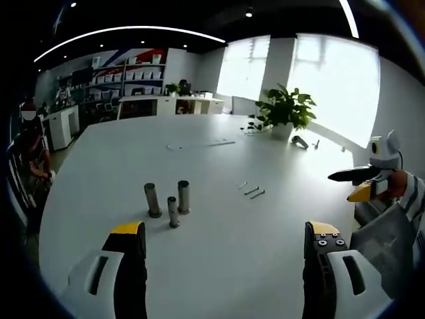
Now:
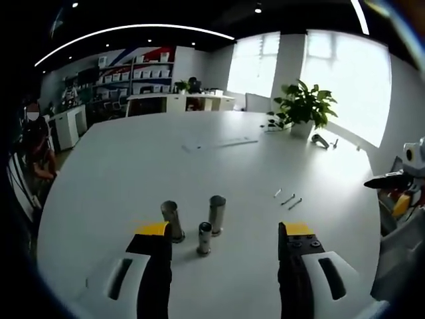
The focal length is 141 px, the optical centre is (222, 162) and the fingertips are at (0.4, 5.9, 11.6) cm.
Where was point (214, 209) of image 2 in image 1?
[181, 190]
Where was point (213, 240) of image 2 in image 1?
[182, 217]
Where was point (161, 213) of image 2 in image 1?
[144, 193]
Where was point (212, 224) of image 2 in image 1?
[181, 203]
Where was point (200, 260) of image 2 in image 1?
[171, 231]
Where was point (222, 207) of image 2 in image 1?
[186, 188]
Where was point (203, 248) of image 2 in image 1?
[173, 222]
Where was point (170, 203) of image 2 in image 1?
[150, 184]
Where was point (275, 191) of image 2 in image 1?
[241, 184]
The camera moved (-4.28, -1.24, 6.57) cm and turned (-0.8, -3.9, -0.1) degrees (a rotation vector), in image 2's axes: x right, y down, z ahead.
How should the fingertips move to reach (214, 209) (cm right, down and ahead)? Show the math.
Match in image 1: (181, 190)
Lens distortion: too large to triangulate
Depth by eye ~ 15.6 cm
Right of the camera ~ -0.9 cm
Down from the camera ~ 5.4 cm
Offset = (right, down, depth) - fingertips = (-0.9, 5.4, 15.6) - (0.4, 5.9, 11.6) = (-1.3, -0.5, 4.0) cm
Between the fingers? no
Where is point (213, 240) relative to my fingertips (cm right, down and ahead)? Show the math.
Match in image 1: (182, 217)
Lens distortion: too large to triangulate
Depth by eye ~ 17.6 cm
Right of the camera ~ -1.2 cm
Down from the camera ~ 11.1 cm
Offset = (right, down, depth) - fingertips = (-1.2, 11.1, 17.6) - (0.4, 5.9, 11.6) = (-1.6, 5.2, 6.0) cm
Between the fingers? no
